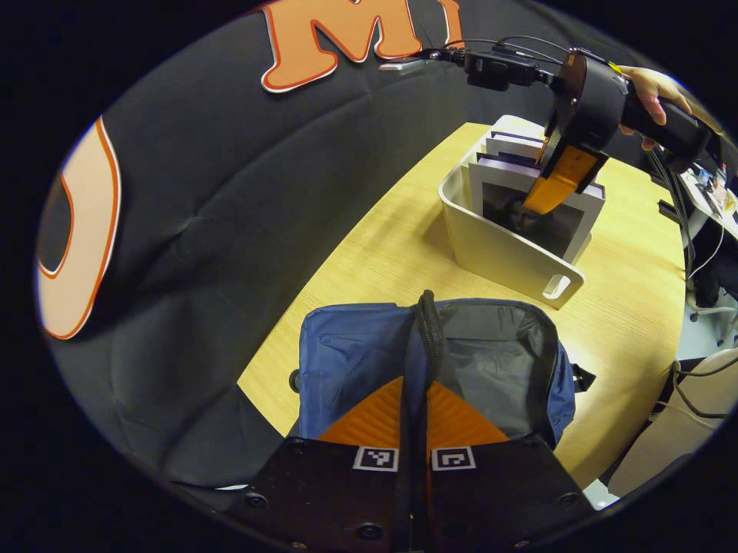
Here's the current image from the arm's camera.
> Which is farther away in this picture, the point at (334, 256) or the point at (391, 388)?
The point at (334, 256).
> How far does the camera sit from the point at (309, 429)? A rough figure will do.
31 centimetres.
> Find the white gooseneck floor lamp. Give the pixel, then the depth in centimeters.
There isn't a white gooseneck floor lamp in this view.
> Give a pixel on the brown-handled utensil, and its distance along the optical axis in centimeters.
The camera can't see the brown-handled utensil from here.
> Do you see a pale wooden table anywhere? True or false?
True.
